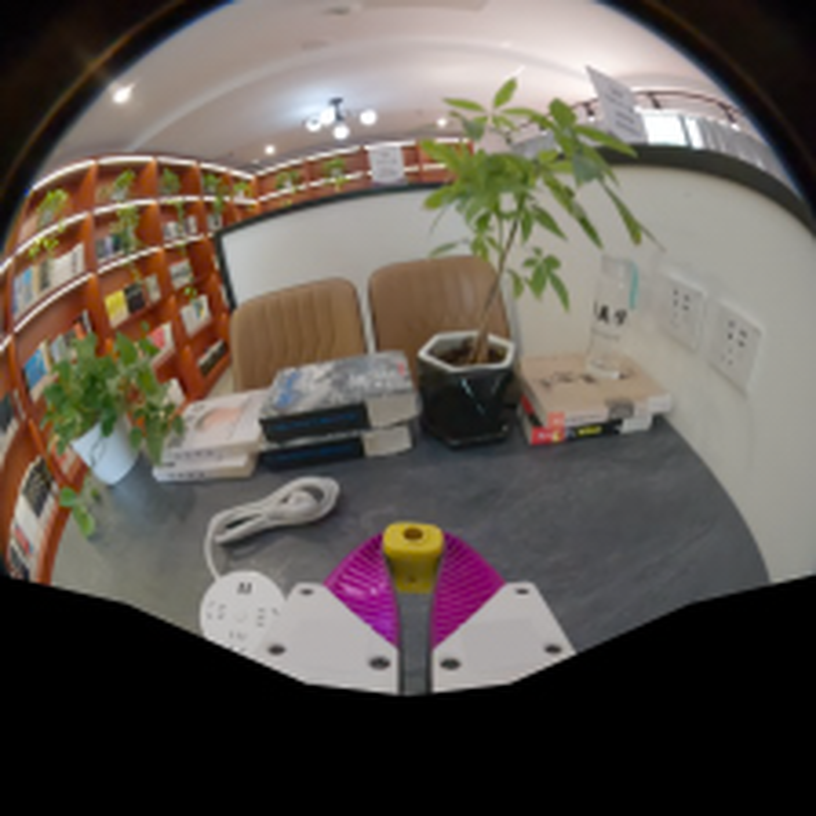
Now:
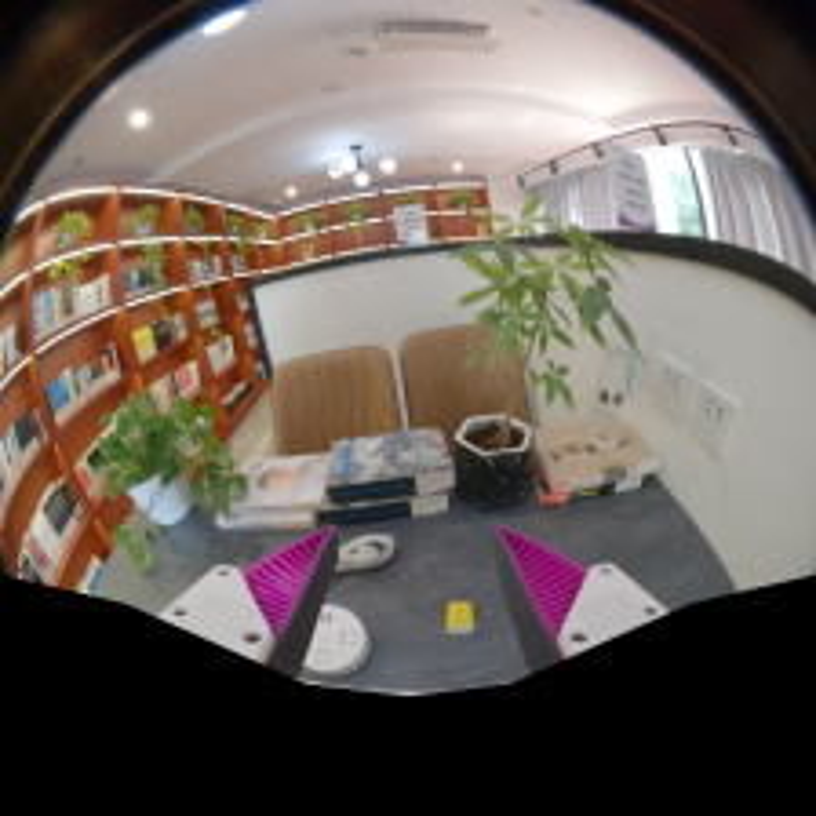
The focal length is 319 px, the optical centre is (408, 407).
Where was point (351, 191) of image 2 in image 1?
[331, 147]
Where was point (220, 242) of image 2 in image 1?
[195, 202]
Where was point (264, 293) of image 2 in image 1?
[231, 240]
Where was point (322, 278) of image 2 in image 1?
[291, 221]
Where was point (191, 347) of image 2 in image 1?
[164, 309]
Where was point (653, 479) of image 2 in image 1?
[663, 421]
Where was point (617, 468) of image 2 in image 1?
[623, 401]
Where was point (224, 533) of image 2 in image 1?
[161, 486]
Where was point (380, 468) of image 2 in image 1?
[325, 394]
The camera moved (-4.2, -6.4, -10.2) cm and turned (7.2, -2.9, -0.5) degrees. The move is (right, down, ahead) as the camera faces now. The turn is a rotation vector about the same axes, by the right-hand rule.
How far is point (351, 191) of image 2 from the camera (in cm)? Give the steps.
Match in image 1: (331, 147)
Lens distortion: too large to triangulate
Depth by eye: about 378.7 cm
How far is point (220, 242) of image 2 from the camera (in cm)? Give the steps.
Match in image 1: (195, 202)
Lens distortion: too large to triangulate
Depth by eye: about 249.7 cm
